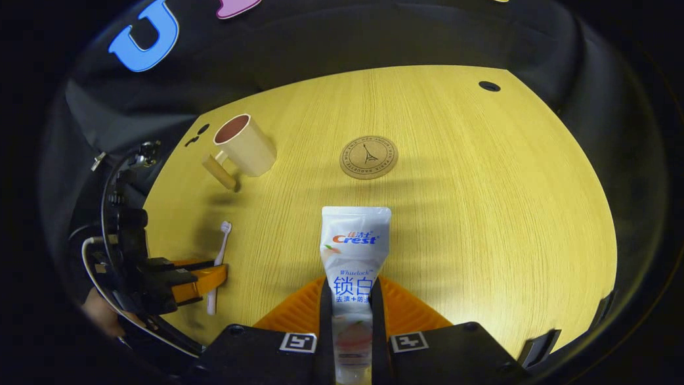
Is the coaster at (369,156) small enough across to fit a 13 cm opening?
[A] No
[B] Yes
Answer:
B
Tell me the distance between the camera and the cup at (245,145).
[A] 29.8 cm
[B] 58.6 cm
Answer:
A
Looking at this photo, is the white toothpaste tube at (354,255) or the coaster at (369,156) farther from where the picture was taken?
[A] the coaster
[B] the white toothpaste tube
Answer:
A
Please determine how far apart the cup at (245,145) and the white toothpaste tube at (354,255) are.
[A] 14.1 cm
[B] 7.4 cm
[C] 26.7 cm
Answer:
C
